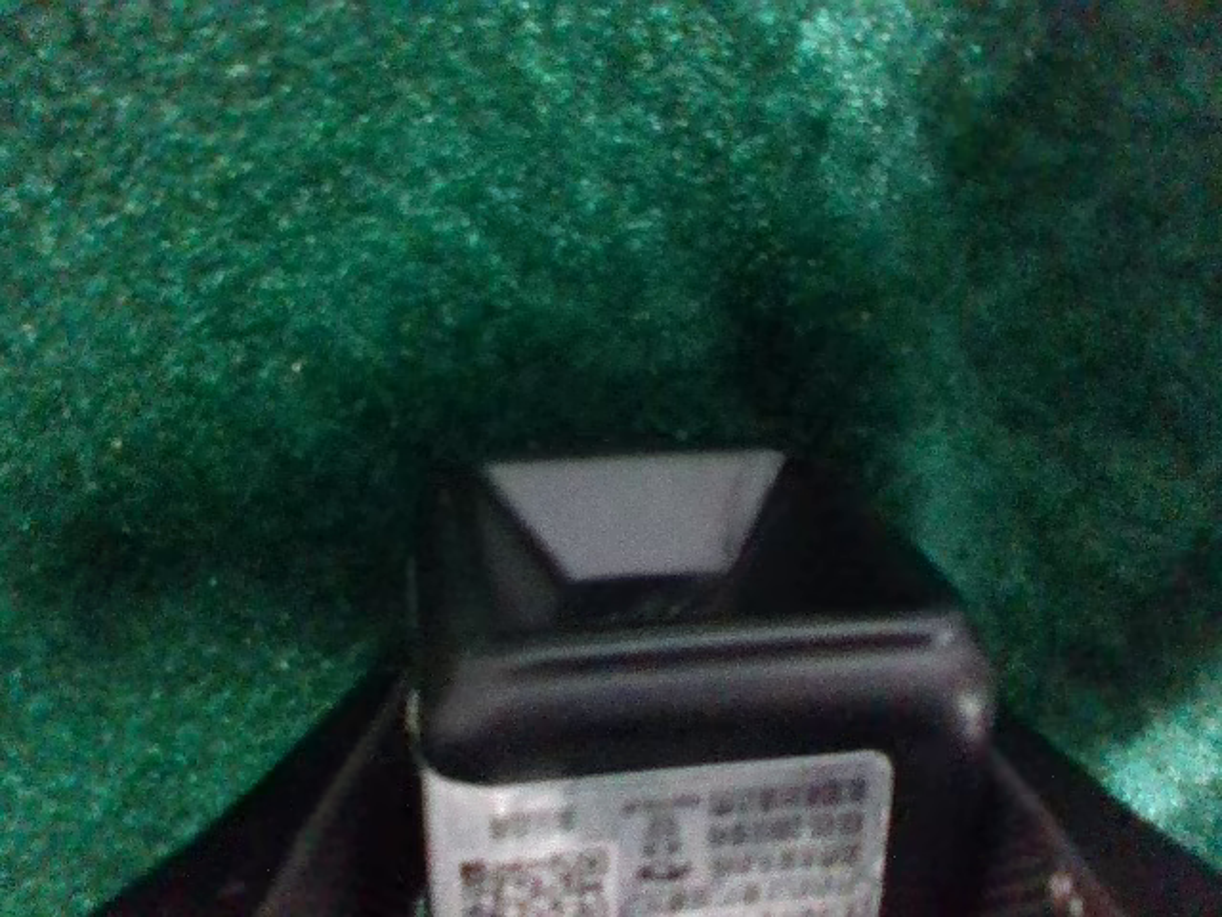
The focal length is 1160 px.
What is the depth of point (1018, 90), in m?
0.109
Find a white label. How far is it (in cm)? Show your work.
Position in the image: (659, 841)
Endpoints: (426, 833), (888, 833)
Apparent size = 888 − 426 = 462 px
Physical size ≈ 3.3 cm
Depth = focal length × physical size ÷ apparent size = 1160 × 3.3 ÷ 462 = 8.3 cm
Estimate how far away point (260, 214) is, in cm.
10.2
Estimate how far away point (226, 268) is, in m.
0.104
